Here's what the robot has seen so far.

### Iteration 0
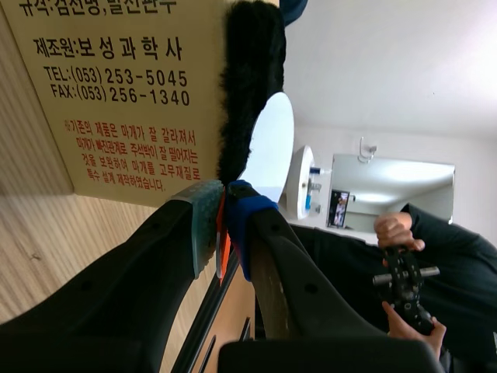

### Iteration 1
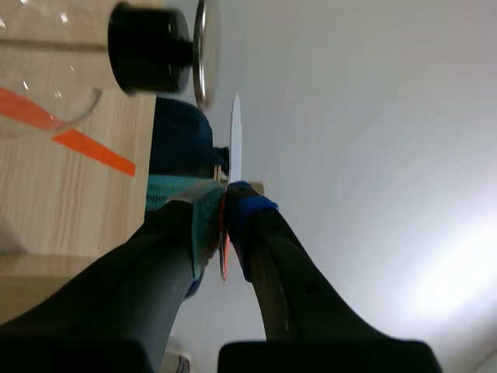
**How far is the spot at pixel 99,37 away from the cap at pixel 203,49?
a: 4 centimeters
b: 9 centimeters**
a

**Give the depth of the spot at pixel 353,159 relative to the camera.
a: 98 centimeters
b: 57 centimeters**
a

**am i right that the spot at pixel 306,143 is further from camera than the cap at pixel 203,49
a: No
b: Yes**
b

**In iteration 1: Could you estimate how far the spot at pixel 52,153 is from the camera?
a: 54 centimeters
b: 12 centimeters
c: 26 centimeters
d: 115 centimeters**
c

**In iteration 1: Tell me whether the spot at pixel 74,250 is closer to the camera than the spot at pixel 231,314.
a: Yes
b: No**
a

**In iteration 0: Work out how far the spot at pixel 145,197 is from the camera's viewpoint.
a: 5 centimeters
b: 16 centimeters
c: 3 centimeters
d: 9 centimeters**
b

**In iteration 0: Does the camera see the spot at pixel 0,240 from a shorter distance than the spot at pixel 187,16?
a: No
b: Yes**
a

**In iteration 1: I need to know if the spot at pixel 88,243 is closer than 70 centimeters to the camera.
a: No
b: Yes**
b

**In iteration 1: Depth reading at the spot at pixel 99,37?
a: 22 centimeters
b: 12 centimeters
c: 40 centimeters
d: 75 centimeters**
b

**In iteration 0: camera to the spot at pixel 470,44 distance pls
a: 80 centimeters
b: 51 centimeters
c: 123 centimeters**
c

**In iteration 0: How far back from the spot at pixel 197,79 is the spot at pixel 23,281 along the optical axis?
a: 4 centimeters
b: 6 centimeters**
a

